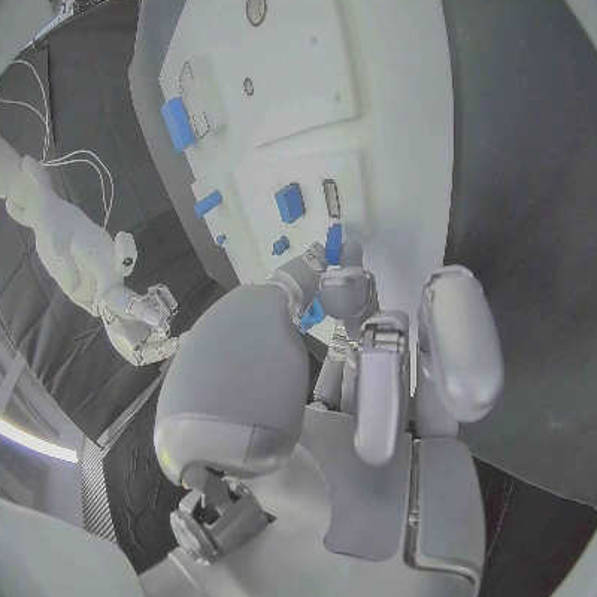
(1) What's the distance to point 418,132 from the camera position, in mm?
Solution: It's about 77mm away.
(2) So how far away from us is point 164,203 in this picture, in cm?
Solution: 94.1cm.
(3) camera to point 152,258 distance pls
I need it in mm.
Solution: It's roughly 964mm from the lens.
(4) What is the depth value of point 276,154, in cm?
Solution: Maybe 15.3cm.
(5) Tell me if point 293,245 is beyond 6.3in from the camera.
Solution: yes
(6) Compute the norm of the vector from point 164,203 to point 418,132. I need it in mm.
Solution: Best guess: 1237mm.
